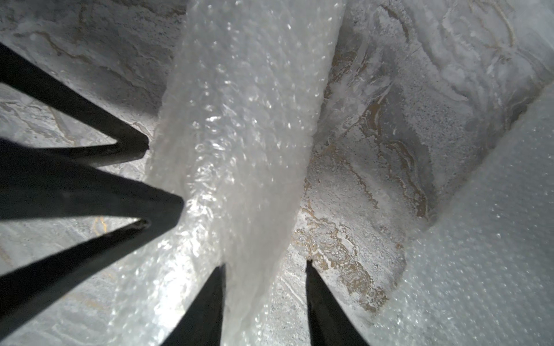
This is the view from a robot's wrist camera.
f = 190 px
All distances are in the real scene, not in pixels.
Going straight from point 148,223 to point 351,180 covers 0.167 m.
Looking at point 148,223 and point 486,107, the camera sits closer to point 148,223.
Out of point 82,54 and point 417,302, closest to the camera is point 82,54.
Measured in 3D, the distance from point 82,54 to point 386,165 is 0.281 m.
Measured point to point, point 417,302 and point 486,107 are 0.197 m apart.
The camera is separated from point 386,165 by 0.187 m.
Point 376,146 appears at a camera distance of 0.185 m.
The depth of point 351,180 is 0.186 m.
